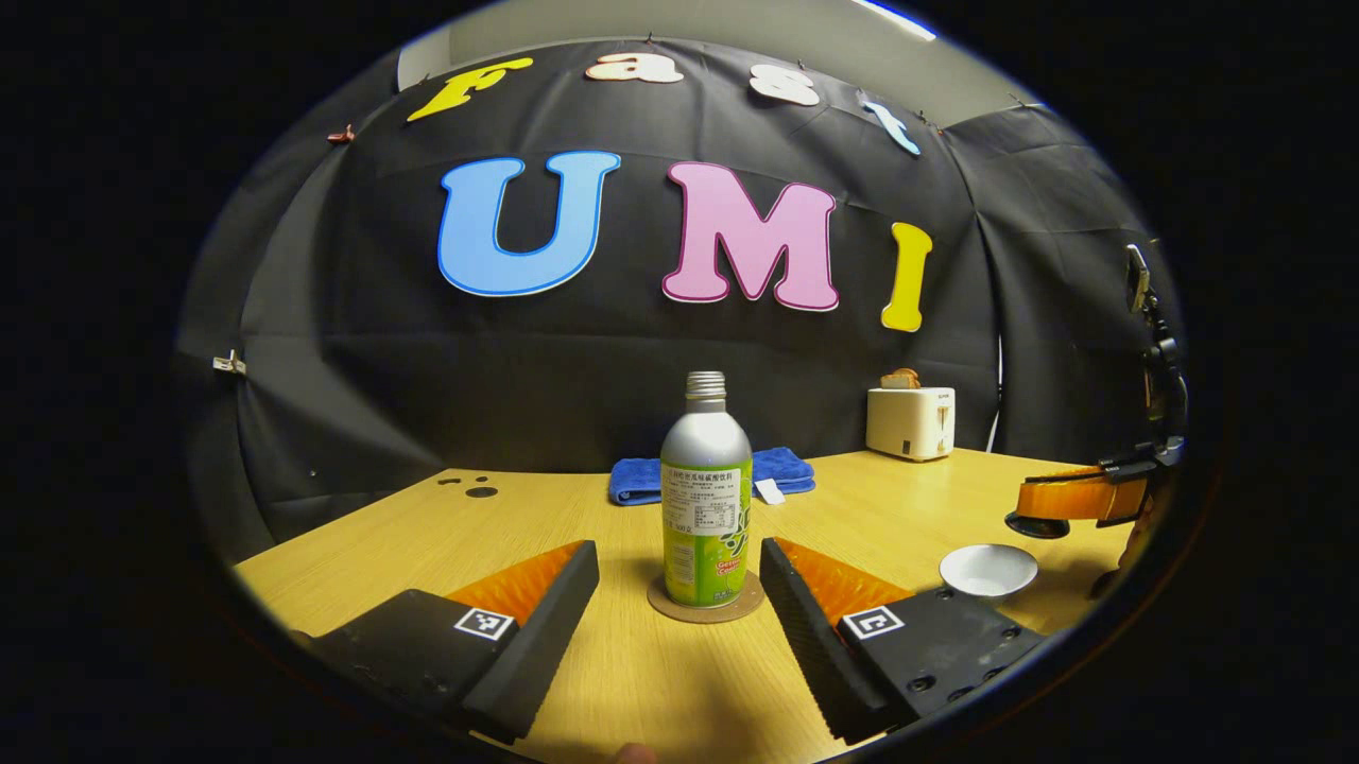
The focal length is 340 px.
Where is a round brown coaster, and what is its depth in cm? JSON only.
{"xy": [752, 592], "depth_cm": 23.2}
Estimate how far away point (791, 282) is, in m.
0.571
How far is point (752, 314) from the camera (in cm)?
58.0
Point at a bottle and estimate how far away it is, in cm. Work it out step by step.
Position in the image: (705, 449)
Edges: (661, 489), (751, 489)
Apparent span = 751 - 661 = 90 px
Real span ~ 5.9 cm
Distance from the camera = focal length * real span / apparent span = 340 * 5.9 / 90 = 22.3 cm
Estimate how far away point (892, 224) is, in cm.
59.6
